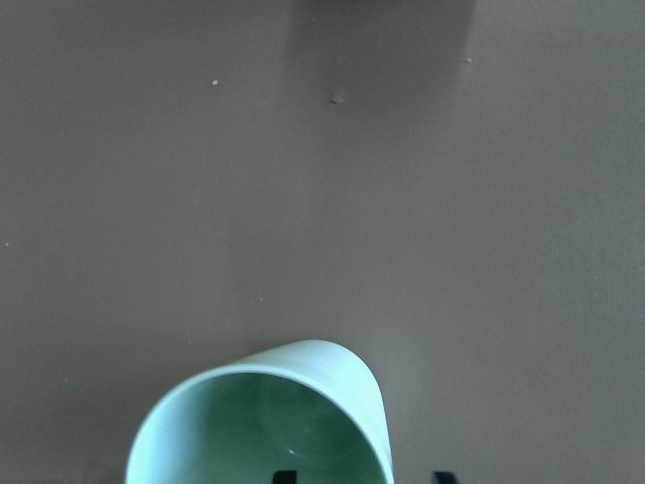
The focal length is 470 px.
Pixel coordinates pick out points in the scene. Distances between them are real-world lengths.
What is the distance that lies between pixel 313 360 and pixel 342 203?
70 millimetres

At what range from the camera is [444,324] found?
195mm

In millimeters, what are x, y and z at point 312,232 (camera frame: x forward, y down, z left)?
(207, -4, 5)

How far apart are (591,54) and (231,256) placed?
172mm

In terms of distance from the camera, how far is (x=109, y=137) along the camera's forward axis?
0.746ft

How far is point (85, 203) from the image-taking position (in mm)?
230

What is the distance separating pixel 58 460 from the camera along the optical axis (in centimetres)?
23.3

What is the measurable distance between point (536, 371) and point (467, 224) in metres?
0.07

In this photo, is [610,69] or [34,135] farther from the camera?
[34,135]

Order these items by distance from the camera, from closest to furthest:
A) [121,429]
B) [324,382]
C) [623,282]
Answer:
[324,382]
[623,282]
[121,429]

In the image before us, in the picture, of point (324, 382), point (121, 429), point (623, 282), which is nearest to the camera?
point (324, 382)

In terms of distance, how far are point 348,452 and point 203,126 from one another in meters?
0.16

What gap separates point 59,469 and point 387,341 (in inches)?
7.03

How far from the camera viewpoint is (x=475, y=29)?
0.633ft

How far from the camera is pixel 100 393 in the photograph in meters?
0.23

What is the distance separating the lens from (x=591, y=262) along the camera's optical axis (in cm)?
18.4

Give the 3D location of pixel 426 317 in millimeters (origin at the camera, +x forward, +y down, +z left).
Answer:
(197, 32, -44)

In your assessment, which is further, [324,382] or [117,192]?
[117,192]

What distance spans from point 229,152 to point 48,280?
0.376ft

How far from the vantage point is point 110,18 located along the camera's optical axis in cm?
22.7

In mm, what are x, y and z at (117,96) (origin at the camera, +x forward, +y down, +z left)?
(227, -70, 100)

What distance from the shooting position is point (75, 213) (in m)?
0.23

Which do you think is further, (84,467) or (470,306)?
(84,467)
